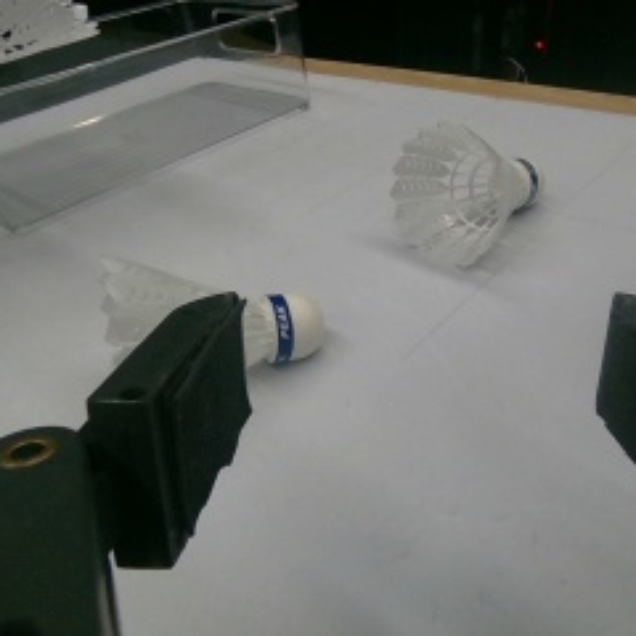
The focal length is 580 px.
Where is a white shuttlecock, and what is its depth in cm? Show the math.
Position in the image: (462, 186)
Edge pixels: (427, 250), (485, 143)
Apparent span = √((485 − 427)² + (250 − 143)²) = 122 px
Real span ≈ 5.4 cm
Depth = focal length × real span ÷ apparent span = 580 × 5.4 ÷ 122 = 25.7 cm
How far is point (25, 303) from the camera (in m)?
0.275
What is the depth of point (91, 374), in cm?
22.8
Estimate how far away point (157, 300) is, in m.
0.204
